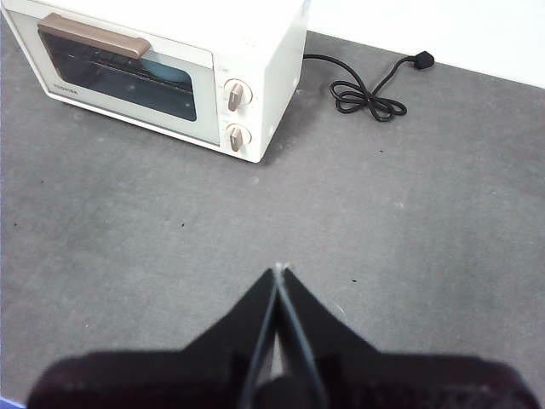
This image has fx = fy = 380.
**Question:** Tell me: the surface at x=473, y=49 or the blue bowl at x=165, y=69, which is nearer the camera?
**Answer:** blue bowl at x=165, y=69

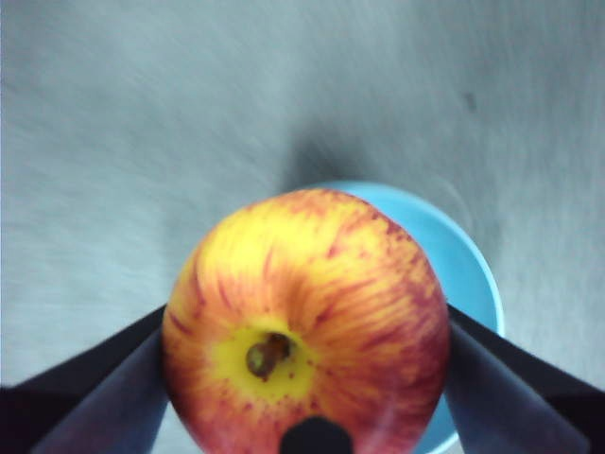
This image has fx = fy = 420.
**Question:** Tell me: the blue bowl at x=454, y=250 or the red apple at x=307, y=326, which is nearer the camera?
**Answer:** red apple

